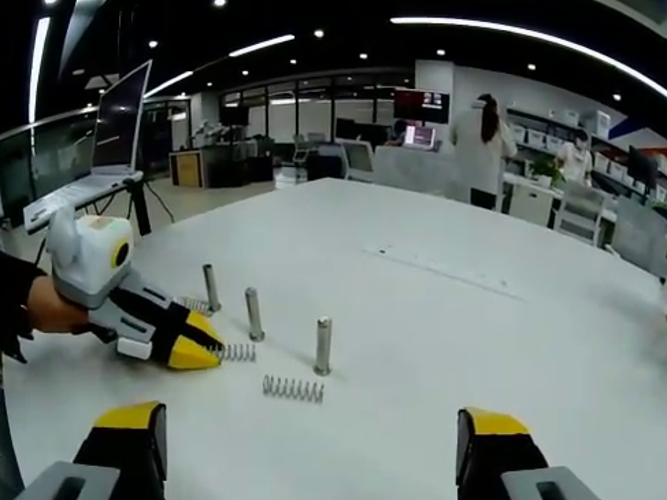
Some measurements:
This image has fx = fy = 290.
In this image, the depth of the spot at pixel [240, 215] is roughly 688 mm.
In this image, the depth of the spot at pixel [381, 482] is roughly 149 mm.
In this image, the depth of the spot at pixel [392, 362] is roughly 264 mm.
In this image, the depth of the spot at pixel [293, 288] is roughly 383 mm.
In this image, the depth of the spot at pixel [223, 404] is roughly 203 mm.
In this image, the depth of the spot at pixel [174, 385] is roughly 213 mm.
